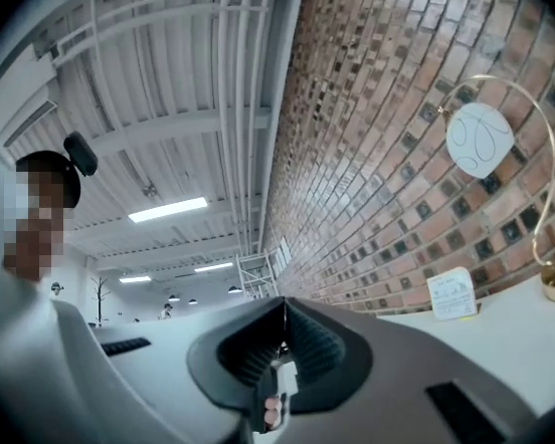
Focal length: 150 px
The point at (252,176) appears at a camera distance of two hundred sixty-two centimetres.
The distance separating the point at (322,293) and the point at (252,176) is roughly two hundred twenty centimetres.
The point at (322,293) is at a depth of one hundred eight centimetres.
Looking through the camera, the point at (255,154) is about two hundred twenty-two centimetres away.
